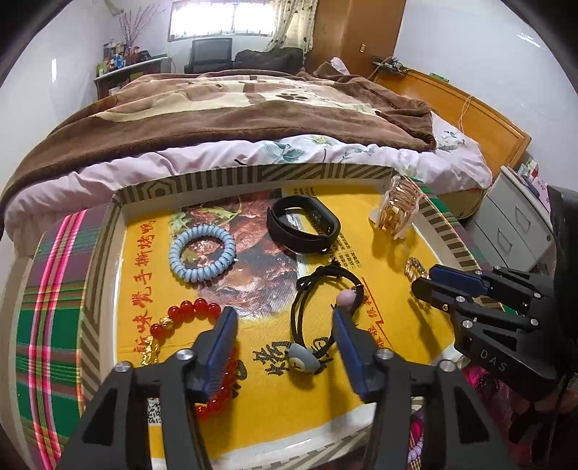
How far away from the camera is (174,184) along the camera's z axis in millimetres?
187

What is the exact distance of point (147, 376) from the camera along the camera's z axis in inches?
2.38

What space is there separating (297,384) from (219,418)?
2.09 inches

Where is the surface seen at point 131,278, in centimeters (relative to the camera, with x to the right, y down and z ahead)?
(-12.5, 2.0, 14.7)

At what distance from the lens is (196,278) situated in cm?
15.0

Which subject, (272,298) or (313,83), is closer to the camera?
(272,298)

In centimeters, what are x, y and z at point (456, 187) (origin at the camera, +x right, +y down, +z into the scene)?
(63.6, -24.6, 62.8)

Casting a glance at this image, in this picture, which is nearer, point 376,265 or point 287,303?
point 287,303

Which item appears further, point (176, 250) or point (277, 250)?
point (277, 250)

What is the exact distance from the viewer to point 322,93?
95.8cm

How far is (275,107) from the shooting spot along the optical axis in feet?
1.984

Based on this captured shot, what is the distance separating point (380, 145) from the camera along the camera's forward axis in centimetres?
57.2

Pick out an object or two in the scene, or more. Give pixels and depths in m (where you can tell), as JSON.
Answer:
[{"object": "black cord bracelet", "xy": [322, 307]}, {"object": "tray", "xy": [202, 179], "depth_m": 0.195}]

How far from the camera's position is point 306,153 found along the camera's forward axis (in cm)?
43.0

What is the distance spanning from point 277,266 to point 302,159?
32.3 centimetres

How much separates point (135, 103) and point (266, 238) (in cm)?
70.3

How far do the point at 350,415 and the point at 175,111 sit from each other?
0.757m

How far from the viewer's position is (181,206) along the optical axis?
0.665 ft
